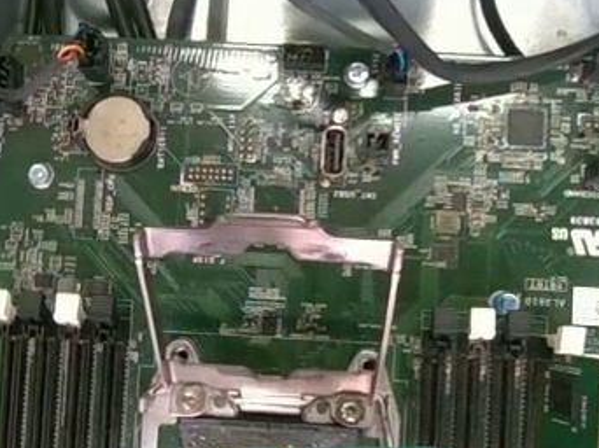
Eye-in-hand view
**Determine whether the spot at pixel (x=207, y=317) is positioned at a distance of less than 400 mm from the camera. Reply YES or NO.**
YES

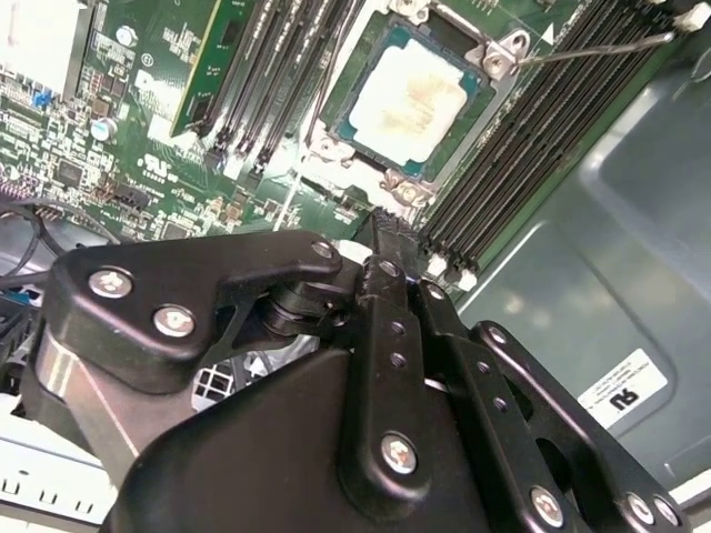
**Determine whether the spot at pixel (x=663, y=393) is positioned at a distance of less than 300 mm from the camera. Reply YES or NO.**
YES

